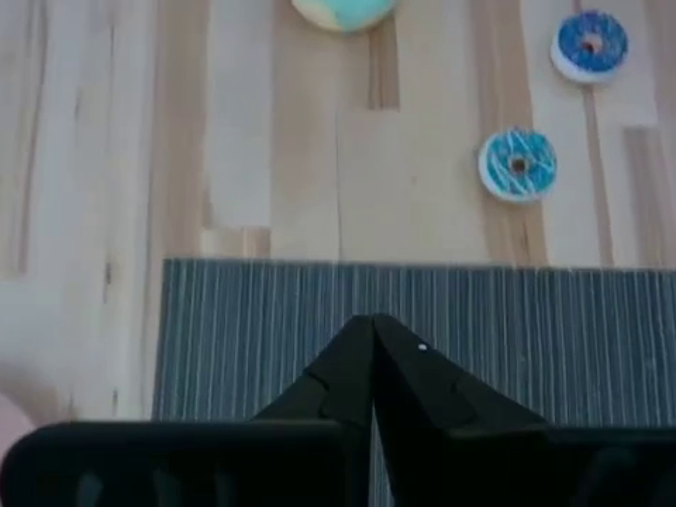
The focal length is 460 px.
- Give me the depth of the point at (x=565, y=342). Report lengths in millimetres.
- About 283 millimetres.
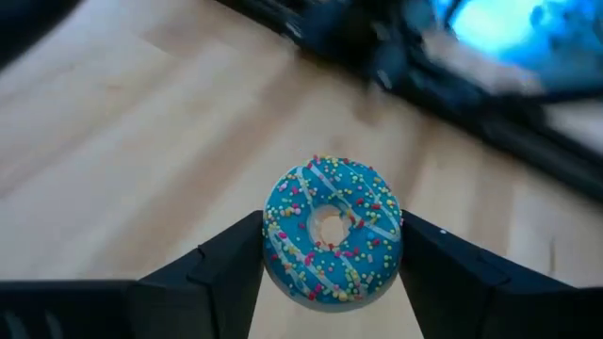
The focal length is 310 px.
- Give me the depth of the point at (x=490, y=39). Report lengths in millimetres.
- About 416 millimetres.
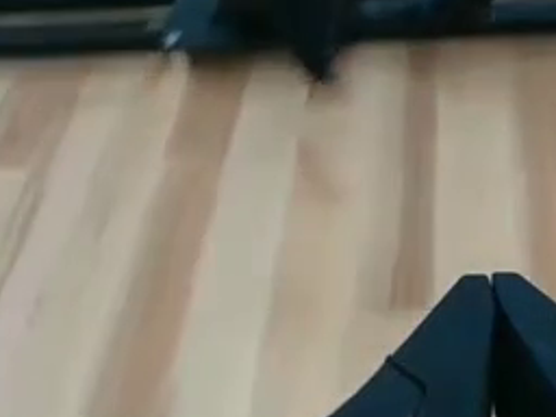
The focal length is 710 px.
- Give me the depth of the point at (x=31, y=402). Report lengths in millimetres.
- About 385 millimetres.
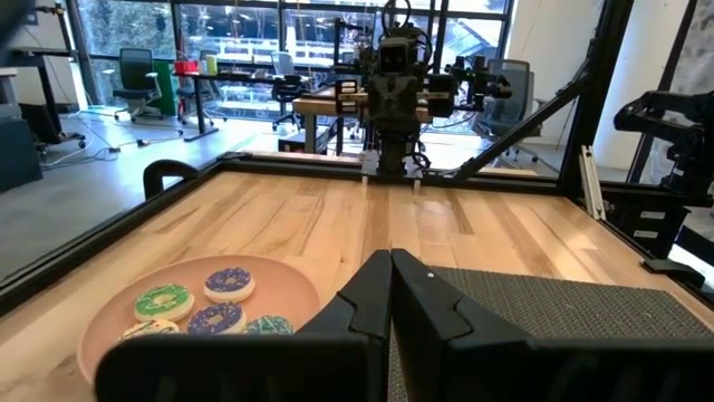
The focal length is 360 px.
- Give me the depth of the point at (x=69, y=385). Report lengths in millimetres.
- About 267 millimetres.
